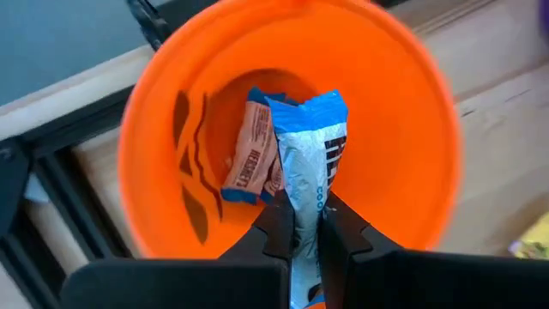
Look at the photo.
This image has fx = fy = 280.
the spot at (95, 136) camera range - 8.3 inches
range to the slim blue-and-white bar @ (310, 167) - 3.3 inches
foreground pick, the spot at (497, 227) vs the spot at (413, 247) - the spot at (413, 247)
